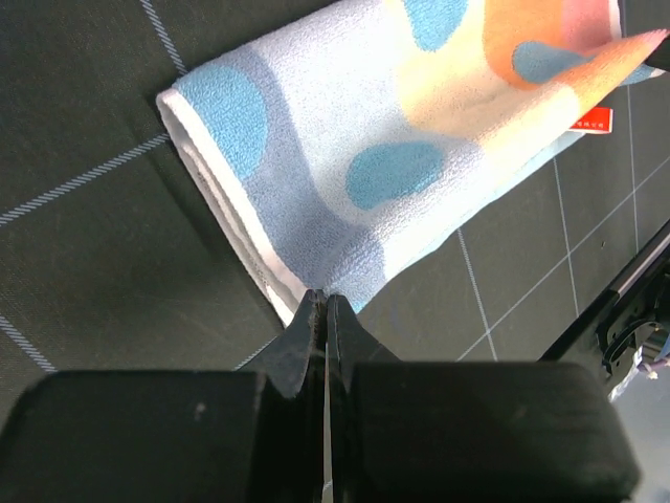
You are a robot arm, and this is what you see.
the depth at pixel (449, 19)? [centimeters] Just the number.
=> 20.1
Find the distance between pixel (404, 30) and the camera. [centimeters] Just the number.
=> 18.8
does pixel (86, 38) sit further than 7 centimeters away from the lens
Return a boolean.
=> True
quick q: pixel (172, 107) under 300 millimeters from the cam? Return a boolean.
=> True
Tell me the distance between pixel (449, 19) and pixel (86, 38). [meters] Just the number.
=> 0.160
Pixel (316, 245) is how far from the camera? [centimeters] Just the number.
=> 16.5
